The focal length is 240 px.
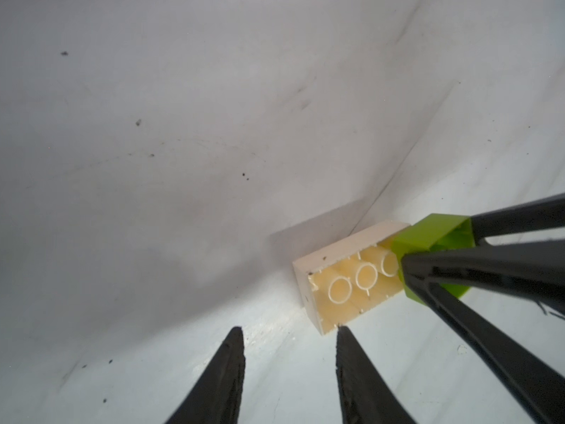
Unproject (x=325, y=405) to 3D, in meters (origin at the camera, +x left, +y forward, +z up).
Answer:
(-0.027, 0.146, -0.110)

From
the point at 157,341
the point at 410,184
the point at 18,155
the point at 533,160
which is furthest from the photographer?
the point at 533,160

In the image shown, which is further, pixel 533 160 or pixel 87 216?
pixel 533 160

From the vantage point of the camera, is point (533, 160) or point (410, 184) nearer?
point (410, 184)

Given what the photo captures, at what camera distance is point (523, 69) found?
16.8cm

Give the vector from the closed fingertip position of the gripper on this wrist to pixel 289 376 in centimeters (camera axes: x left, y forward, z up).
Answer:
(-0.1, 4.1, -3.9)

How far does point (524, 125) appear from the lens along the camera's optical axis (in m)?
0.173

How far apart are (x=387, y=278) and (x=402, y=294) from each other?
4.5cm

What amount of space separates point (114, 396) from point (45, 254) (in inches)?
2.64

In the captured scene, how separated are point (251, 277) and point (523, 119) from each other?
0.744 ft

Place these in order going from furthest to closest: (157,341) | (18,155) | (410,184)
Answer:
(410,184)
(157,341)
(18,155)

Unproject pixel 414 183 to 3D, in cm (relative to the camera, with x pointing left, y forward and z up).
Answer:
(-8.5, 14.8, 1.7)

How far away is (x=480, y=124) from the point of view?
16.0 cm

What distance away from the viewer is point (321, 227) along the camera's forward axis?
133mm

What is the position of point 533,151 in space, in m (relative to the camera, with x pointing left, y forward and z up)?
(-0.197, 0.178, 0.044)

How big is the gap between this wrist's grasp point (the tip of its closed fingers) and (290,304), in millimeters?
37

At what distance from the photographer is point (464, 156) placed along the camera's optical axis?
158mm

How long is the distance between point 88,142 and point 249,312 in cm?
10.2

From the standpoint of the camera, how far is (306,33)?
121 mm

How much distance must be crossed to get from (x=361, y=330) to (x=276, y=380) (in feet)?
0.189

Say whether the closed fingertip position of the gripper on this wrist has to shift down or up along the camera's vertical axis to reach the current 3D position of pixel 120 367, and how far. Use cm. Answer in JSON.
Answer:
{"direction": "down", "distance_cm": 1.8}

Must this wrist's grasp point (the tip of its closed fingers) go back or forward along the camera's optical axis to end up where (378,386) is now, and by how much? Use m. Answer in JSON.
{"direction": "back", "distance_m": 0.031}

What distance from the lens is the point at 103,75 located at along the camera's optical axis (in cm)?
10.0

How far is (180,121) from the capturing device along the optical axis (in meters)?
0.109

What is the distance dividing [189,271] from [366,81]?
135 mm

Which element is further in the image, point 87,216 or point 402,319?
point 402,319

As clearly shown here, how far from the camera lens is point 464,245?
0.357 feet
